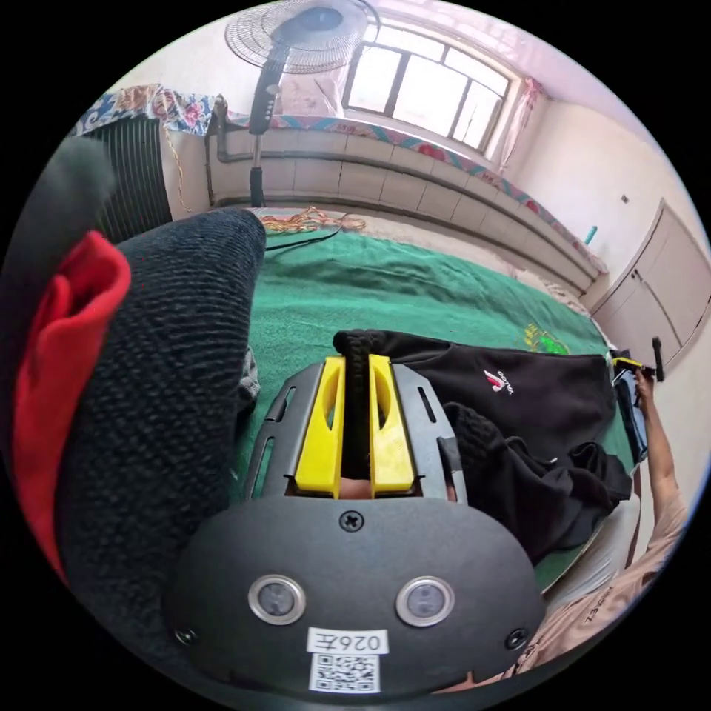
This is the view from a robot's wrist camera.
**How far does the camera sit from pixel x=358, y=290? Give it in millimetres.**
It's roughly 428 mm from the lens.

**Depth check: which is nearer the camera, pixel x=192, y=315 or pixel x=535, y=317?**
Pixel x=192, y=315 is closest.

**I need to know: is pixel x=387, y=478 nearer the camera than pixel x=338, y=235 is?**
Yes

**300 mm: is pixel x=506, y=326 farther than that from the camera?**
Yes

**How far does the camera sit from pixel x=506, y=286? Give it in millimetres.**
Somewhere near 578 mm.

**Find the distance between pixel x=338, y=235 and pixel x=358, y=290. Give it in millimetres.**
Looks like 231 mm.

